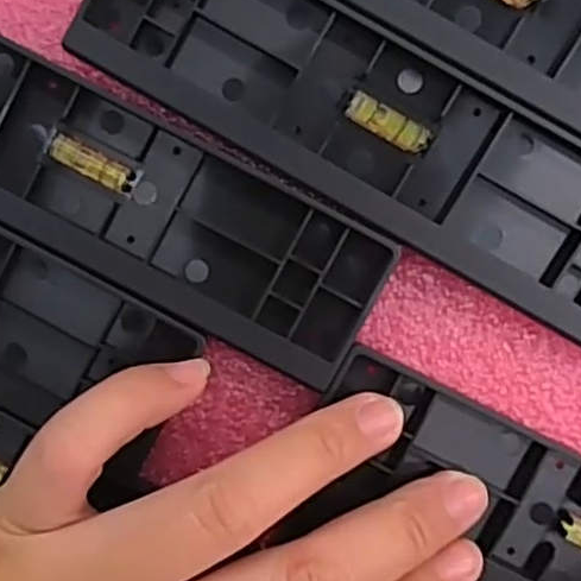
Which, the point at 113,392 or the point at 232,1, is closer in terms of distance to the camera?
the point at 113,392

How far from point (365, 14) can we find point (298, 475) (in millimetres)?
111

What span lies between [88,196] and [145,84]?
0.103 ft

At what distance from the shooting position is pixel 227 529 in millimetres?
157

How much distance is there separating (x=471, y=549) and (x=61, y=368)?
0.366 ft

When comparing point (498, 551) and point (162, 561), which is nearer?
point (162, 561)

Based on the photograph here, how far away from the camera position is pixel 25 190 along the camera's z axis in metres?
0.18

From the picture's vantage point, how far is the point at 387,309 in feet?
0.65

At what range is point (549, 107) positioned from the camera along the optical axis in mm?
188

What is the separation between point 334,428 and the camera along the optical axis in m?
0.18

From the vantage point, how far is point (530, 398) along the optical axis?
20.3 cm

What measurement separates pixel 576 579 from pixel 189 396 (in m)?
0.11

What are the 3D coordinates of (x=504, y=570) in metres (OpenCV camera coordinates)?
(0.054, 0.071, 0.203)

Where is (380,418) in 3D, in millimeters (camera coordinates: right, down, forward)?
(21, 31, 186)

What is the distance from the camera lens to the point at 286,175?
0.19m

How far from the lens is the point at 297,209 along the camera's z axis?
18.8 centimetres

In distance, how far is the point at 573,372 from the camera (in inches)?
8.01

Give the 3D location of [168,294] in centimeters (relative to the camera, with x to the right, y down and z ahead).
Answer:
(-3.1, 0.1, 18.8)

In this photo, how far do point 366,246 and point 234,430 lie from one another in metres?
0.06

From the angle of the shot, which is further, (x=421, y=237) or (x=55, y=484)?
(x=421, y=237)

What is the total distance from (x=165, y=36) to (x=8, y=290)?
0.08 meters
